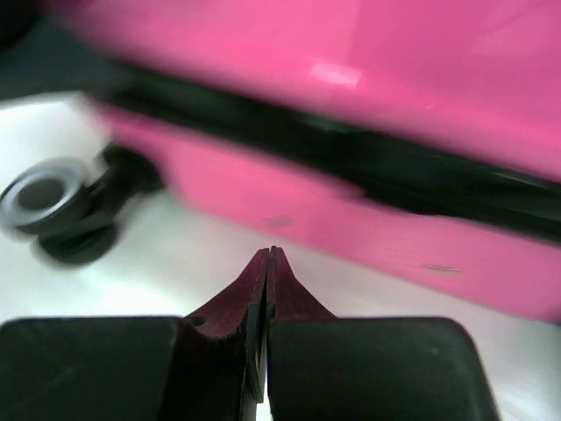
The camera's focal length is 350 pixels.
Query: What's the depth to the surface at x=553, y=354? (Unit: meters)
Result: 0.207m.
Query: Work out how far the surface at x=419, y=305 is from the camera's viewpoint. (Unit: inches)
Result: 8.8in.
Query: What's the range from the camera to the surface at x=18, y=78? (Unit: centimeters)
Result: 11.4cm.
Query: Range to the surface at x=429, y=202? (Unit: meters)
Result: 0.149m.
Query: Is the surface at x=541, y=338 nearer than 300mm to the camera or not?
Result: Yes.
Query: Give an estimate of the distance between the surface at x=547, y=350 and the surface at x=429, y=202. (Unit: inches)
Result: 5.8in.
